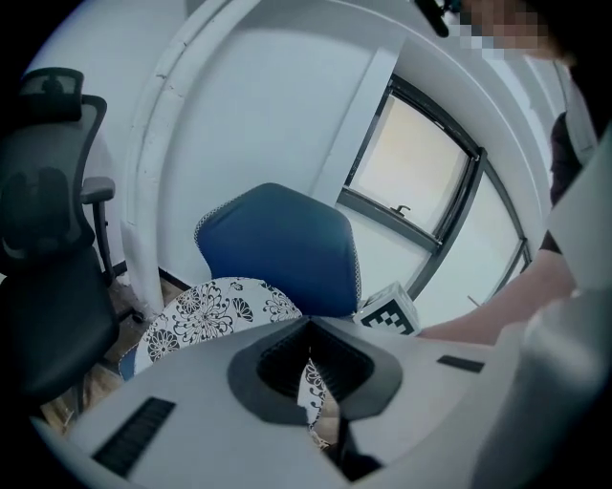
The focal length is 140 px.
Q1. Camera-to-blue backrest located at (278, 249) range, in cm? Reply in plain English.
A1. Roughly 37.9 centimeters from the viewpoint.

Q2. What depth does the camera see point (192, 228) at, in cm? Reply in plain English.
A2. That's 62.3 centimeters.

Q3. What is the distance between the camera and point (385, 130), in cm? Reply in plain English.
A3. Maybe 68.6 centimeters.

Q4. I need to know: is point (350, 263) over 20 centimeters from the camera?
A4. Yes.

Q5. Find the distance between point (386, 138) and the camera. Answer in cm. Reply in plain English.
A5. About 70.6 centimeters from the camera.

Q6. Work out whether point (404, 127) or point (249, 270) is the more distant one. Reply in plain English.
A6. The farther one is point (404, 127).

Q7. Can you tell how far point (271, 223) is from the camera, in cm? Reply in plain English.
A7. 37.6 centimeters, roughly.

